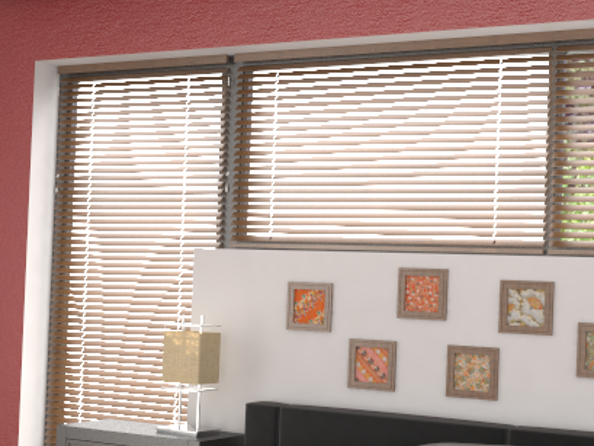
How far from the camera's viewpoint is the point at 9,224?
20.4 feet

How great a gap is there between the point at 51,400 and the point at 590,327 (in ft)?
8.83

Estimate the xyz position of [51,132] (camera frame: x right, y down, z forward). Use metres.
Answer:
(-1.22, -0.45, 6.33)

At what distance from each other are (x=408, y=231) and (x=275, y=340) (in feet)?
2.37

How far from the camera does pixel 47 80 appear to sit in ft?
20.6

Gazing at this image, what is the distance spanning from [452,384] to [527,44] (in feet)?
4.63

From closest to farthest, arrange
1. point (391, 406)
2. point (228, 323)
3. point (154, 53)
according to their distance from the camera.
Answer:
1. point (391, 406)
2. point (228, 323)
3. point (154, 53)

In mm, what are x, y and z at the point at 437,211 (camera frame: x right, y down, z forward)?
(582, -47, 5512)

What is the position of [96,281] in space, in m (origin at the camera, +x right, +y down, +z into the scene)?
(-0.97, 0.28, 6.16)

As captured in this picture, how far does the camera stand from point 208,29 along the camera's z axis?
5.78 meters

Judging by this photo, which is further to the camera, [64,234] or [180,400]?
[64,234]

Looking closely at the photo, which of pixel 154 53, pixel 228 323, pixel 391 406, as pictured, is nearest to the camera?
pixel 391 406

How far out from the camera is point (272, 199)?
5.86 m

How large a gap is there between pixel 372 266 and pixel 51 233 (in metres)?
1.86

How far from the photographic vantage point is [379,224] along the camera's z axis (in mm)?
5555

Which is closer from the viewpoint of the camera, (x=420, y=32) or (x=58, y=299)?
(x=420, y=32)

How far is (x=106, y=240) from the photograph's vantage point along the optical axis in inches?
243

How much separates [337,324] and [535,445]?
968 mm

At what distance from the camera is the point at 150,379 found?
5.99m

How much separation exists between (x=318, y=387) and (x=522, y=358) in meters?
0.85

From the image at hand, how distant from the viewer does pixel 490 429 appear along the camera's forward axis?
4813 mm

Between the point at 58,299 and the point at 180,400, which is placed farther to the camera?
the point at 58,299

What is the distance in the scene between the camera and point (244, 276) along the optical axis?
5507 millimetres
